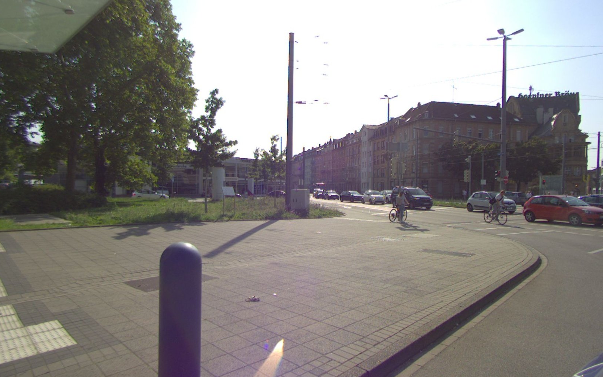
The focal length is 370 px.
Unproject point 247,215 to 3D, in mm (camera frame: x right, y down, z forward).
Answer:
(-2427, 1152, 16217)

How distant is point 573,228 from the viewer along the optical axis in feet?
52.0

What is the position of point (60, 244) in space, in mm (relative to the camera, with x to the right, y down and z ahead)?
(-5634, 1268, 8389)

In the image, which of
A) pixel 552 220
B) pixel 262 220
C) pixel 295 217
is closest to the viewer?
pixel 262 220

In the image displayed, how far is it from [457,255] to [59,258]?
8466 mm

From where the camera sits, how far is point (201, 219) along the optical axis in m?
14.3

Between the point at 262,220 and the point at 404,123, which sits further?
the point at 404,123

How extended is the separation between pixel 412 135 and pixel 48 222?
74.1 m

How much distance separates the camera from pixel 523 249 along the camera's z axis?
372 inches

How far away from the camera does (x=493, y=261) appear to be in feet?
25.2

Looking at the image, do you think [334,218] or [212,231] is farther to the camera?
[334,218]

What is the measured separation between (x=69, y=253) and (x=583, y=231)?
1758 centimetres

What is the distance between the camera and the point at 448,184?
74.3 meters

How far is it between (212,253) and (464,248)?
20.9 feet

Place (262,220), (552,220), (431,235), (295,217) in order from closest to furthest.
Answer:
(431,235) → (262,220) → (295,217) → (552,220)

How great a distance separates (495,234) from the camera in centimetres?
1365

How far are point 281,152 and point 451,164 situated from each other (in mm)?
47176

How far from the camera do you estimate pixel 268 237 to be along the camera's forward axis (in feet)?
35.6

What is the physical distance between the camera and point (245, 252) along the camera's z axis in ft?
27.9

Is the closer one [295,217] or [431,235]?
[431,235]

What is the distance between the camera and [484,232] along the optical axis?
1453 cm

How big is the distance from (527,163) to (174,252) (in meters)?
74.5

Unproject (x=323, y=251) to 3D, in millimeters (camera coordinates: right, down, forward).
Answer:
(524, 1488, 8937)
